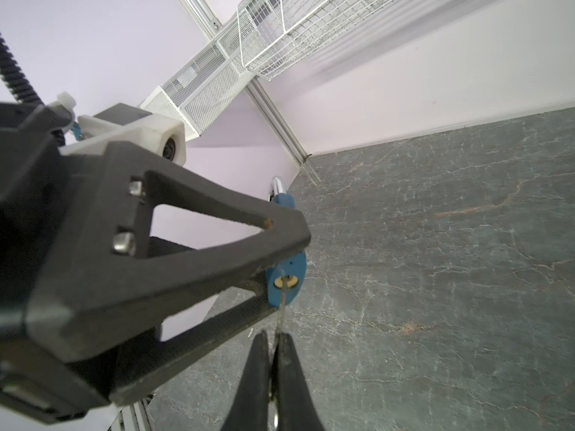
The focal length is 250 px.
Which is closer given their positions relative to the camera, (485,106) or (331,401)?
(331,401)

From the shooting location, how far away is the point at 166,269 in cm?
6.7

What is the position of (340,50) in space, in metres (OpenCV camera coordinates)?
(0.110, -0.326, 0.521)

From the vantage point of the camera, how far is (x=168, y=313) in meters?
0.07

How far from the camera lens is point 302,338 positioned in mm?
396

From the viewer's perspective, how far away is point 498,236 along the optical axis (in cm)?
32.8

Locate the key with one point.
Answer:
[281, 308]

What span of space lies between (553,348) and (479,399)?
77 millimetres

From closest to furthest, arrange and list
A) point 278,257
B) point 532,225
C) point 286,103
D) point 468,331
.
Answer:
point 278,257 → point 468,331 → point 532,225 → point 286,103

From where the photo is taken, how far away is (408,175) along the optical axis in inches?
18.96

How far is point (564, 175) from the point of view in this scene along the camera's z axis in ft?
1.08

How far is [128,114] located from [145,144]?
0.088 ft

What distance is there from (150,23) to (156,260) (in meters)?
0.68

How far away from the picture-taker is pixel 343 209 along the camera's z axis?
52.9 cm

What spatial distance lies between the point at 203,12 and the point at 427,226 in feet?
2.20

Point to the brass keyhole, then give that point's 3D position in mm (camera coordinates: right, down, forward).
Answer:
[288, 281], at (0, 27, 111)

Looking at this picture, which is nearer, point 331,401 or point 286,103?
point 331,401

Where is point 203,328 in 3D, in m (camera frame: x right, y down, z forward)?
(-0.037, 0.046, 0.108)

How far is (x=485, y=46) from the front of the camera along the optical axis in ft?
1.33
